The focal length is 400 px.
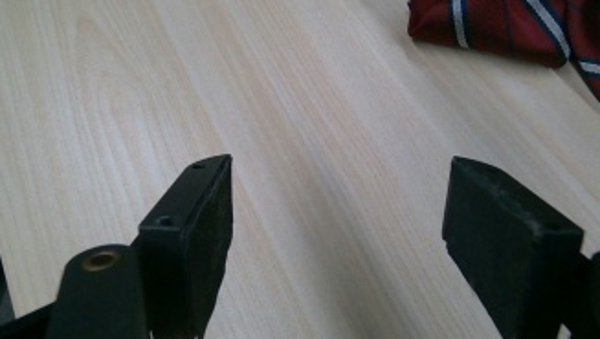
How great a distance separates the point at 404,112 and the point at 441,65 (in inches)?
1.12

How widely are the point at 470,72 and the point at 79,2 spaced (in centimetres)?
19.7

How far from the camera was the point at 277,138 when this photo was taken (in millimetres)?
173

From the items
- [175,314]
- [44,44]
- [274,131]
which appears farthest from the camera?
[44,44]

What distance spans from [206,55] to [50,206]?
9.7 cm

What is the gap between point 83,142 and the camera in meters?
0.18

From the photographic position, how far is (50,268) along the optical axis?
16.7 cm

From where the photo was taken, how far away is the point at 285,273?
15.8cm

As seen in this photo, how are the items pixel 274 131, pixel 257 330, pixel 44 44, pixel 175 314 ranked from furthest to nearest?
pixel 44 44 > pixel 274 131 > pixel 257 330 > pixel 175 314

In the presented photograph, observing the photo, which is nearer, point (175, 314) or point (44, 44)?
point (175, 314)

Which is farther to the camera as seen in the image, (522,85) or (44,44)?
(44,44)

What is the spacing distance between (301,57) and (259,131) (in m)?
0.04

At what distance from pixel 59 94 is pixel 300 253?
13.8 centimetres

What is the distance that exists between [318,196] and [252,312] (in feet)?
0.17

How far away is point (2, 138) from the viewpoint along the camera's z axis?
7.33 inches

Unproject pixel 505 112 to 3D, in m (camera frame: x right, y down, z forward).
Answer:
(0.087, -0.024, 0.167)

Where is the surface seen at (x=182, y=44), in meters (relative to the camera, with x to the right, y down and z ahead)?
(-0.057, -0.060, 0.190)

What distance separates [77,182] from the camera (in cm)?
17.7

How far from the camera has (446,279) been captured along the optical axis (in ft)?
0.50

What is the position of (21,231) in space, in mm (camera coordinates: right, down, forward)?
(-121, 27, 173)

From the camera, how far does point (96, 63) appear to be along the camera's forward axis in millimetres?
192

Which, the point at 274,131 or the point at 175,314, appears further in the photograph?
the point at 274,131

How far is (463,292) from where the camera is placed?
0.492 ft
